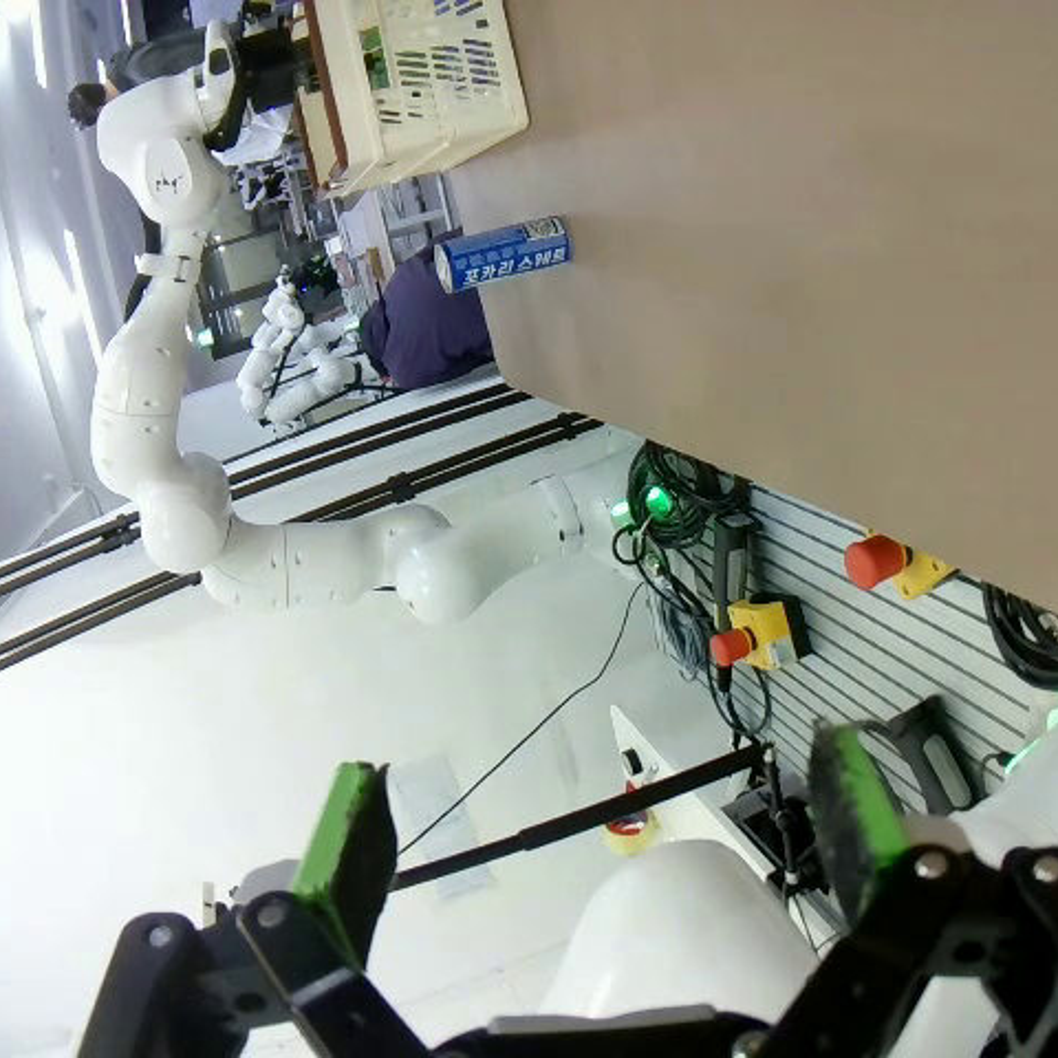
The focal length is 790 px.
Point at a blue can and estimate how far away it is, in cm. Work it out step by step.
Location: (494, 254)
Edge pixels: (436, 270), (568, 235)
Apparent span = √((568 − 436)² + (270 − 235)²) = 137 px
True span ≈ 14.0 cm
Depth = focal length × true span / apparent span = 790 × 14.0 / 137 = 80.7 cm
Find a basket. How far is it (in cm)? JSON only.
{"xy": [426, 82], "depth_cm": 69.6}
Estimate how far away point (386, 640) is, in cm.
175.4
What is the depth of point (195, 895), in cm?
155.1
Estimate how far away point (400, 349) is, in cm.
218.3
